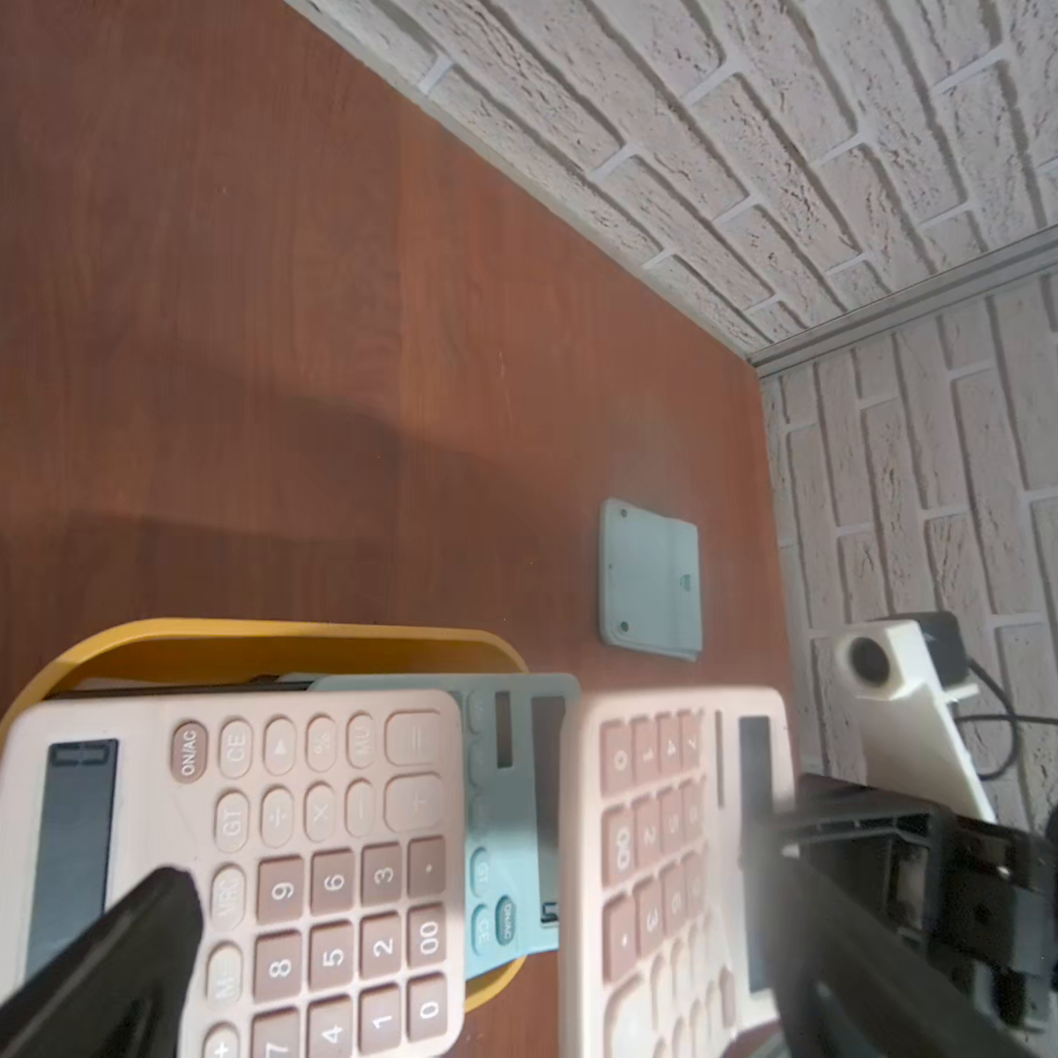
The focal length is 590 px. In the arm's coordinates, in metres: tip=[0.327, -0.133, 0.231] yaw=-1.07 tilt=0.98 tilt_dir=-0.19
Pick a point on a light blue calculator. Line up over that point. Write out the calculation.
Light blue calculator: at (517, 707)
Going straight down, the gripper lands at: (211, 792)
Error right in the picture ≈ 0.146 m
Error up in the picture ≈ 0.021 m
Picture right, in the arm's axes = (cos(yaw), sin(yaw)) = (cos(-1.07), sin(-1.07)) = (0.480, -0.877)
Picture up, in the arm's axes = (-sin(yaw), cos(yaw)) = (0.877, 0.480)
Move = error right * picture right + error up * picture up = 0.146 * (0.480, -0.877) + 0.021 * (0.877, 0.480) = (0.088, -0.118) m
New position = tip + move = (0.327, -0.133) + (0.088, -0.118) = (0.415, -0.251) m
Length of the move = sqrt(0.088^2 + (-0.118)^2) = 0.147 m
Lined up to begin with (within 0.02 m)? 0.147 >= 0.02, so no
